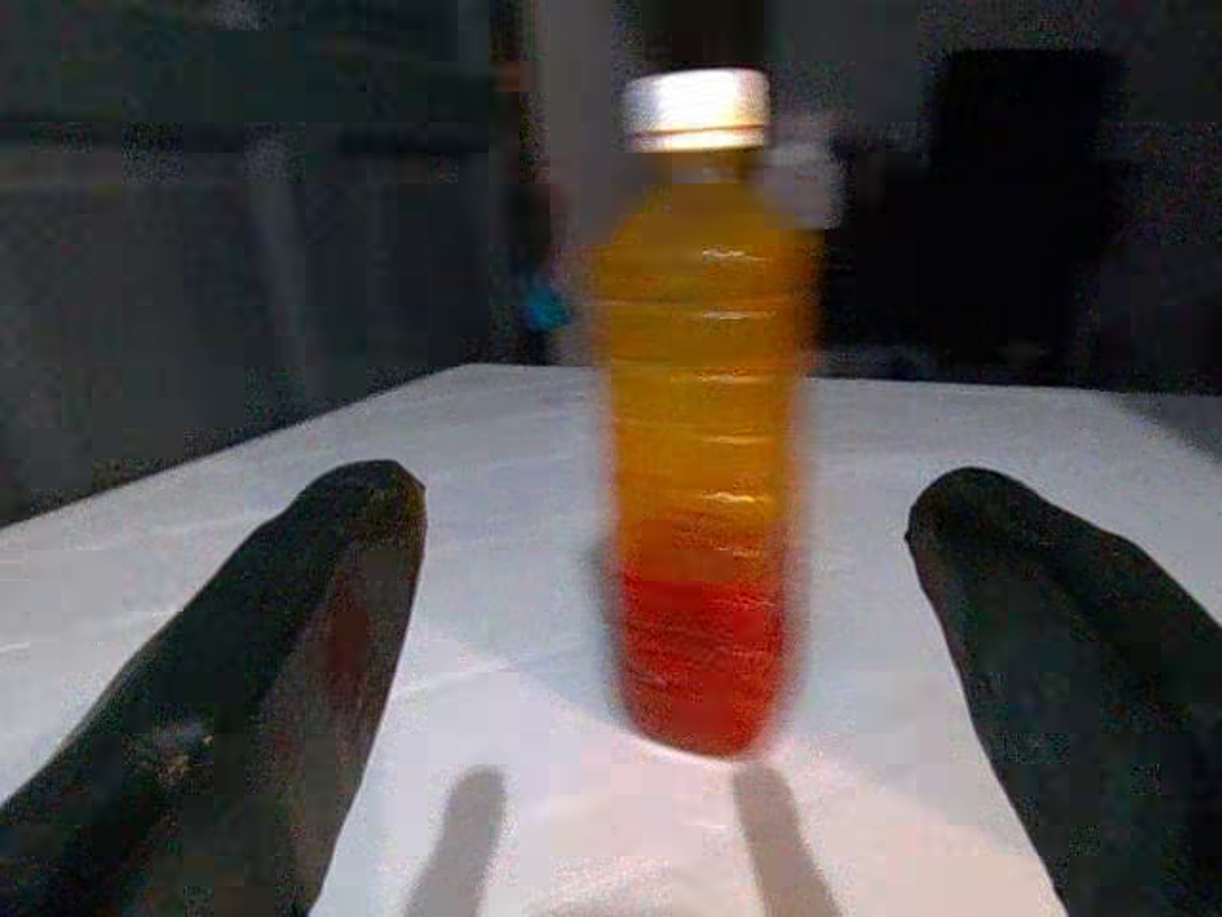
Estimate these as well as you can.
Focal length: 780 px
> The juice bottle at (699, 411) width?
5.1 cm
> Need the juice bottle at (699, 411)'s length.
19.9 cm
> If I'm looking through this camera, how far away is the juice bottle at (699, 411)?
20.8 cm
